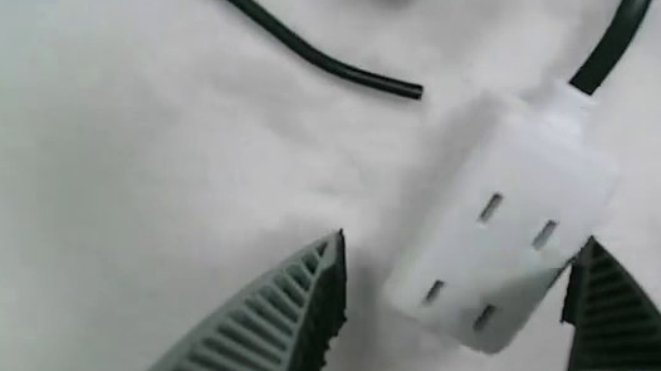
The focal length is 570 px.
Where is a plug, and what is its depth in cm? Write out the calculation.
Pixel: (520, 209)
Edge pixels: (438, 331), (592, 101)
Apparent size = √((592 - 438)² + (331 - 101)²) = 277 px
True size ≈ 5.9 cm
Depth = focal length · true size / apparent size = 570 · 5.9 / 277 = 12.1 cm
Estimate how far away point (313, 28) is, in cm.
11.7
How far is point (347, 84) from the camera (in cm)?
12.1
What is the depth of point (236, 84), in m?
0.123
